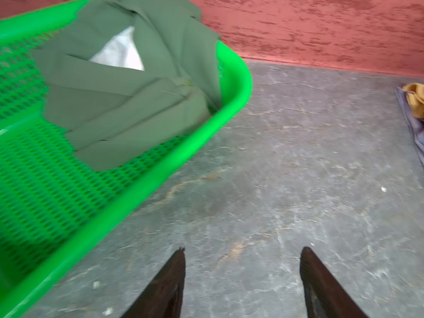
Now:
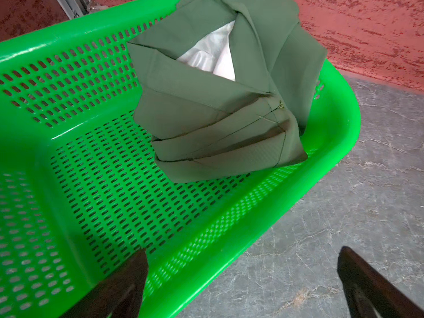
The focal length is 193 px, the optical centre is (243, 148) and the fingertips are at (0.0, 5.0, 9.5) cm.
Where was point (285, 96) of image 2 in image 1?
[196, 80]
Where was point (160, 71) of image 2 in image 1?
[65, 70]
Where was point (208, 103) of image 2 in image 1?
[117, 91]
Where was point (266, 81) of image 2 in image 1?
[174, 67]
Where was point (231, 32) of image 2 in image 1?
[134, 32]
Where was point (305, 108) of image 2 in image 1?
[214, 86]
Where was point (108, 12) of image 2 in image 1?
[0, 23]
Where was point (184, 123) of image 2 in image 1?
[94, 111]
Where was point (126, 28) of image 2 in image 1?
[24, 37]
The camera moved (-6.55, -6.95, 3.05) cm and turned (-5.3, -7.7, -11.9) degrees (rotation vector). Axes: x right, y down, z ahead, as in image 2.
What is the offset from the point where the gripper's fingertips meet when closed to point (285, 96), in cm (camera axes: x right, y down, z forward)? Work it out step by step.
Same point in image 1: (196, 80)
Lens distortion: small
With the camera's turn undone = (196, 80) rotated by (5.3, 7.7, 11.9) degrees = (238, 55)
Disparity in x = 238 - 285 = -47 px
Pixels from centre = 238 - 243 = -5 px
Depth = (focal length × move right - pixels from centre × move ahead) / disparity = (193 × (-6.55) - (-5) × 3.05) / (-47) = (-1264.15 - (-15.25)) / (-47) = -1248.9 / (-47) = 26.6 cm
Right of the camera ≈ 5.8 cm
Down from the camera ≈ -6.7 cm
From the fingertips = (right, down, depth) - fingertips = (5.8, -6.7, 26.6) - (0.0, 5.0, 9.5) = (5.8, -11.7, 17.1) cm
Would the fingertips close on that exact spot? no
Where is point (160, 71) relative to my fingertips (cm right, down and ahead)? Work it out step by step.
Same point in image 1: (65, 70)
Lens distortion: small
With the camera's turn undone = (65, 70) rotated by (5.3, 7.7, 11.9) degrees = (121, 26)
Disparity in y = 26 - 71 = -45 px
Pixels from centre = 26 - 148 = -122 px
Depth = (focal length × move down - pixels from centre × move ahead) / disparity = (193 × (-6.95) - (-122) × 3.05) / (-45) = (-1341.35 - (-372.1)) / (-45) = -969.25 / (-45) = 21.5 cm
Right of the camera ≈ -9.3 cm
Down from the camera ≈ -8.0 cm
From the fingertips = (right, down, depth) - fingertips = (-9.3, -8.0, 21.5) - (0.0, 5.0, 9.5) = (-9.3, -13.0, 12.0) cm
Would the fingertips close on that exact spot? no
